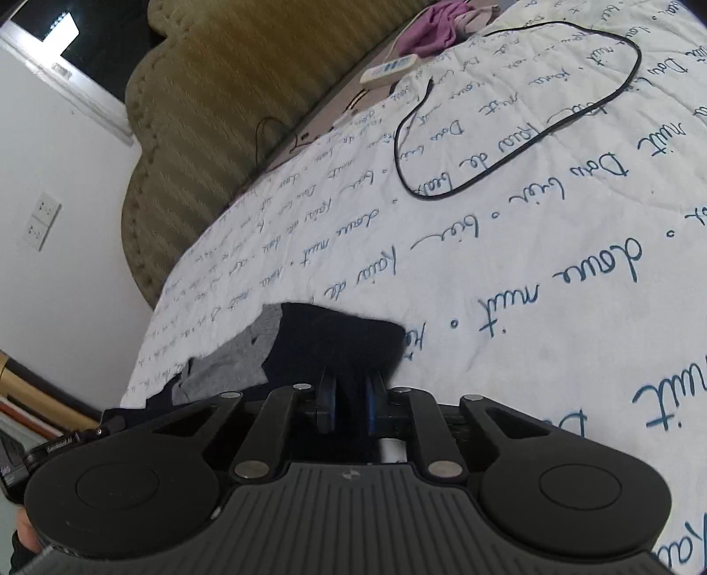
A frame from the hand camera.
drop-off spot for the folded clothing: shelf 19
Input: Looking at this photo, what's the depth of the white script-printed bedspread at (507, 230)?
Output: ~175 mm
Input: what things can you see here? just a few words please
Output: bed, headboard, black cord, clothing, purple cloth, wall switches, gripper
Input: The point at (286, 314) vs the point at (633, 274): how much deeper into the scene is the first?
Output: ~170 mm
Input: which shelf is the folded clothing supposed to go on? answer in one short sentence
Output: it should go on shelf 19.
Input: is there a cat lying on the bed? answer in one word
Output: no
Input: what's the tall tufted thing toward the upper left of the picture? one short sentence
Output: it's a padded, olive-brown headboard.
